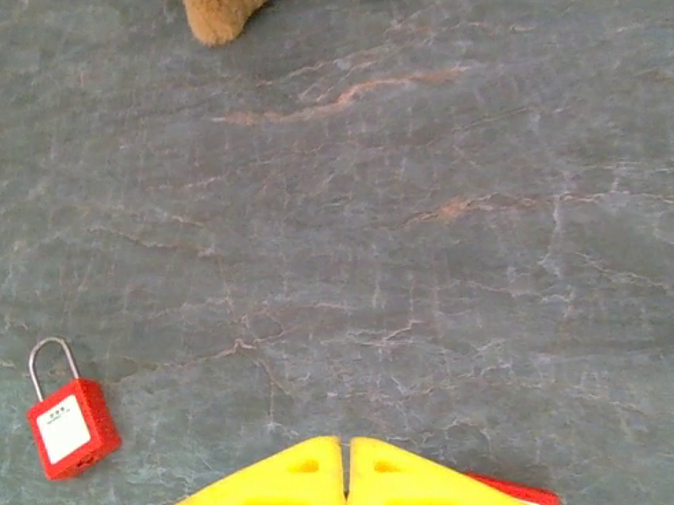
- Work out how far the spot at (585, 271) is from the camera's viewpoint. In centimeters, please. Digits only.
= 29.5
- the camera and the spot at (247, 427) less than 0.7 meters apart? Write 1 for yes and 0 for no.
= 1
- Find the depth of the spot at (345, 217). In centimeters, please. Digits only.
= 34.0
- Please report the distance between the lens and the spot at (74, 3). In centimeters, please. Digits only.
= 47.0
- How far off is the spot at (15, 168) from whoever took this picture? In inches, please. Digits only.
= 16.5
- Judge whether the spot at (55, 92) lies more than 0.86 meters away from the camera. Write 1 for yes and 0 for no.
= 0
